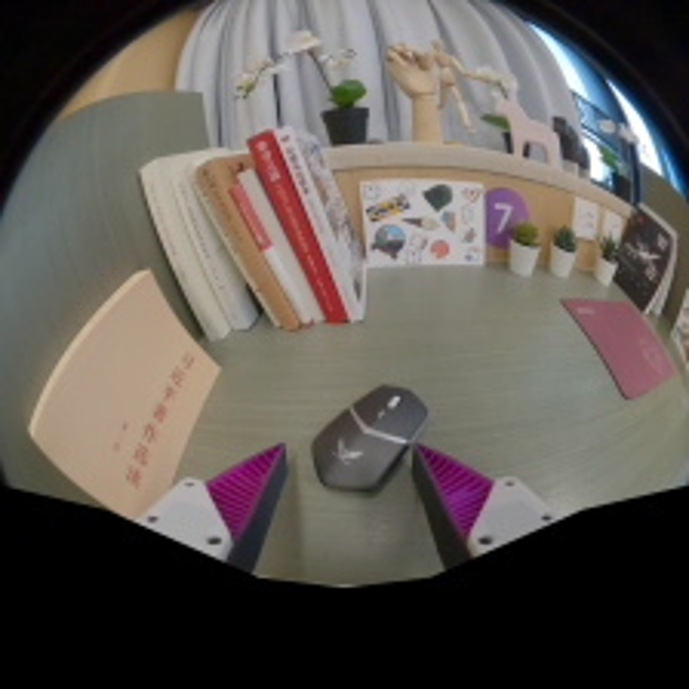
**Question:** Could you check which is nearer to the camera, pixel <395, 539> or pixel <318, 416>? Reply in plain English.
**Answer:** I'd say pixel <395, 539>.

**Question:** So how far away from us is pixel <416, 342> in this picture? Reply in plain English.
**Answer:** Approximately 0.299 metres.

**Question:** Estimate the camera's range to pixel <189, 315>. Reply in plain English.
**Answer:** Around 0.327 metres.

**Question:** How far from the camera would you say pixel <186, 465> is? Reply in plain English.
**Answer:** I'd say 0.209 metres.

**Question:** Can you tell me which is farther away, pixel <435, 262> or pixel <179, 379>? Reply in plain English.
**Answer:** That's pixel <435, 262>.

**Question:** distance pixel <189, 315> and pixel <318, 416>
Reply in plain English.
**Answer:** Roughly 0.235 metres in a straight line.

